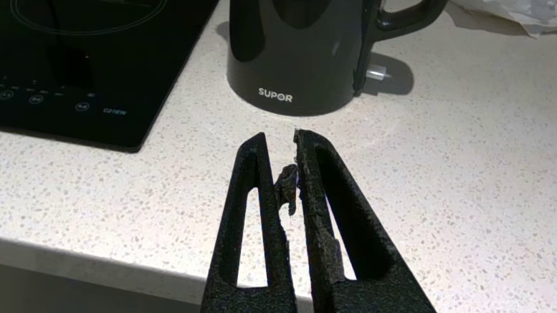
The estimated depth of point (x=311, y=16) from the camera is 37.6 centimeters.
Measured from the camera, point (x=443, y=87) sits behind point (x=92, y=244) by 18.1 centimeters.
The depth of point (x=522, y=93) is 50.9 centimeters.
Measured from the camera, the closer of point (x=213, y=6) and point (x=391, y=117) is point (x=391, y=117).
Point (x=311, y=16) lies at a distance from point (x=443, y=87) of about 20.1 centimeters.
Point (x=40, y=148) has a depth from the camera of 38.2 centimeters.
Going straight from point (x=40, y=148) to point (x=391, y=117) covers 32.3 centimeters.
